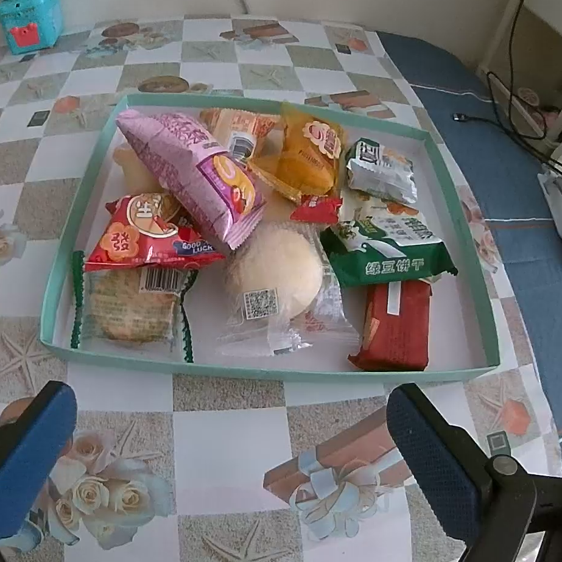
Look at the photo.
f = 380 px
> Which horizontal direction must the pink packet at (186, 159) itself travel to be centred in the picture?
right
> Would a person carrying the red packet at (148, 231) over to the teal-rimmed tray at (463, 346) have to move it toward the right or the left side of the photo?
right
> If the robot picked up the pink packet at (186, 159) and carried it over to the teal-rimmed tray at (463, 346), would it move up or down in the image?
down
